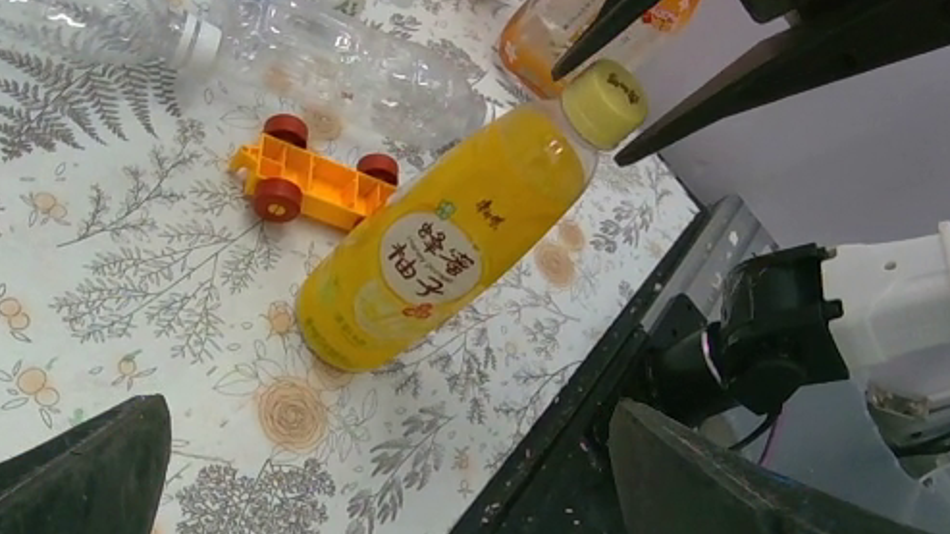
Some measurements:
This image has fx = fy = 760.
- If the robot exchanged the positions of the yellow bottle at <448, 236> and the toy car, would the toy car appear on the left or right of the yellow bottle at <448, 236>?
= right
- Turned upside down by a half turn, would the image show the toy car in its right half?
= yes
